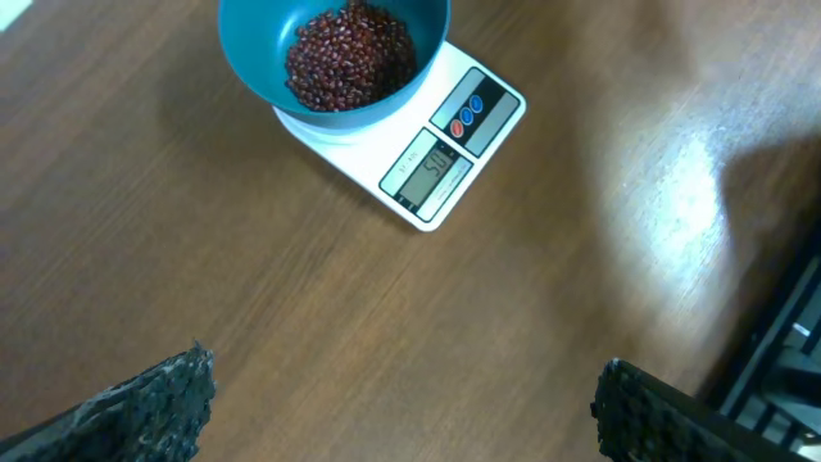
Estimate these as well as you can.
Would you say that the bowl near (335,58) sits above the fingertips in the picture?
yes
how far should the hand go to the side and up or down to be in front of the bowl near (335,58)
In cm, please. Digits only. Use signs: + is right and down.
(-6.5, -4.9)
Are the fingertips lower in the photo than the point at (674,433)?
no
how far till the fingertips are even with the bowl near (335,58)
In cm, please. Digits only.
31.0
